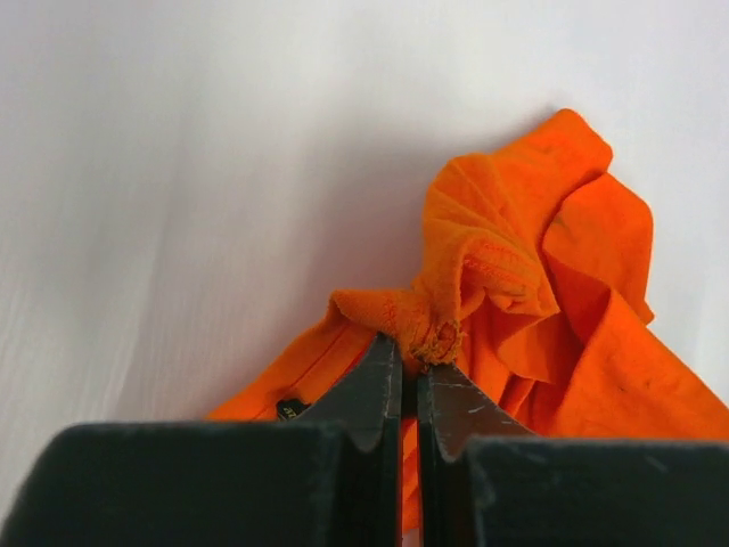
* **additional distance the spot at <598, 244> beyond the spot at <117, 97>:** 7.6 centimeters.
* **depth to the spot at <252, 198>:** 23.4 centimeters.
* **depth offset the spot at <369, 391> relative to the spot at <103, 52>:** -11.5 centimeters.
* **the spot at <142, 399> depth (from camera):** 21.7 centimeters.
